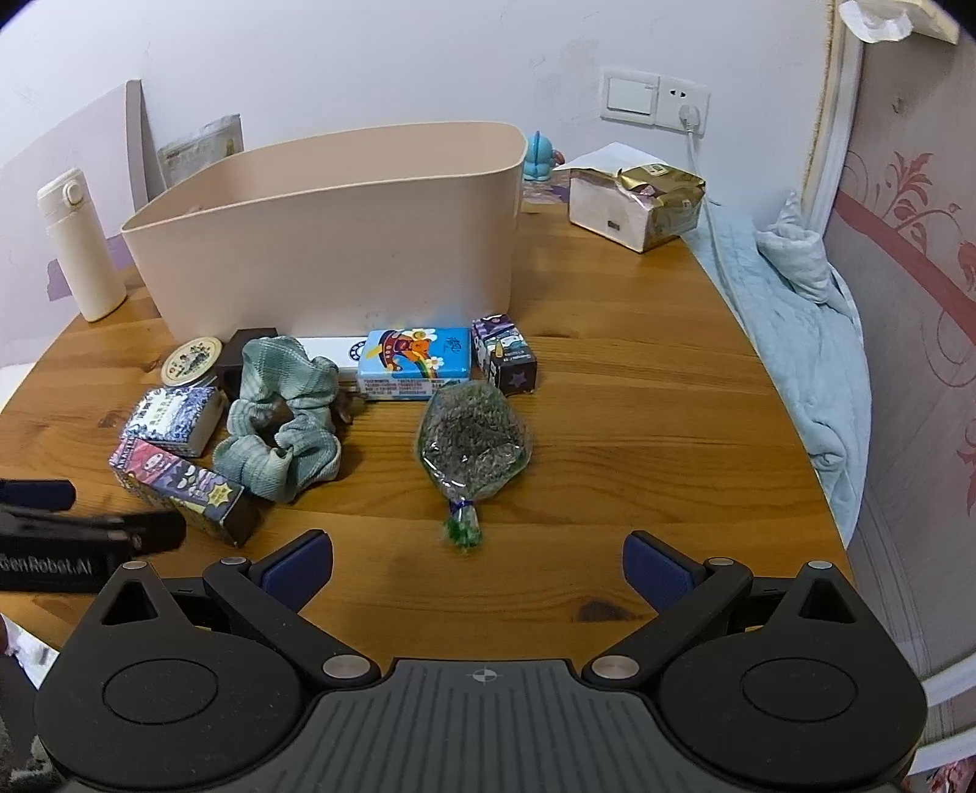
Query: Does a rightward nudge carry the long cartoon box located at (x=183, y=488) toward the centre or away from the centre of the image?
Result: toward the centre
Query: If this photo were flipped top to bottom, which half would the part of the long cartoon box located at (x=183, y=488) appear in, right or left?
Result: left
